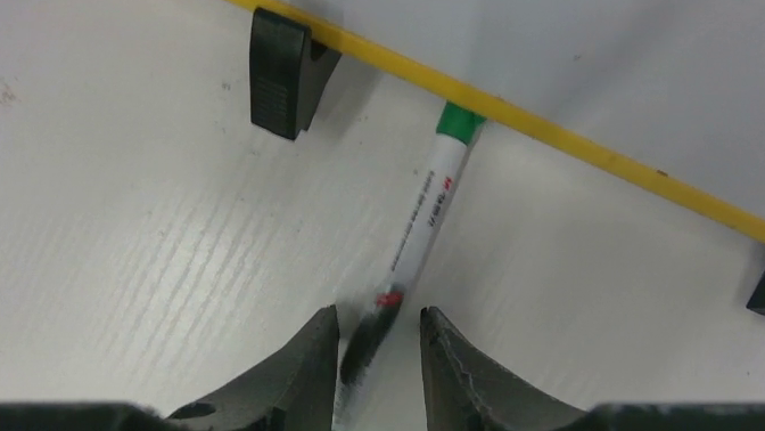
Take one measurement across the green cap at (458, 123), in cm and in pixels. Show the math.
True size: about 1.1 cm
Opposite edges: (440, 116), (475, 131)
Apparent size = sqrt((475 - 440)^2 + (131 - 116)^2) = 38 px
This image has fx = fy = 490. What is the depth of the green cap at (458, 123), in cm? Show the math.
Depth = focal length * true size / apparent size = 490 * 1.1 / 38 = 14.2 cm
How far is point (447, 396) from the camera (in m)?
0.087
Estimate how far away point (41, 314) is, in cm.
15.4
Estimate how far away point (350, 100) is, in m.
0.147
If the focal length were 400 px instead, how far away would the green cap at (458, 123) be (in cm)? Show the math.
Depth = focal length * true size / apparent size = 400 * 1.1 / 38 = 11.6 cm
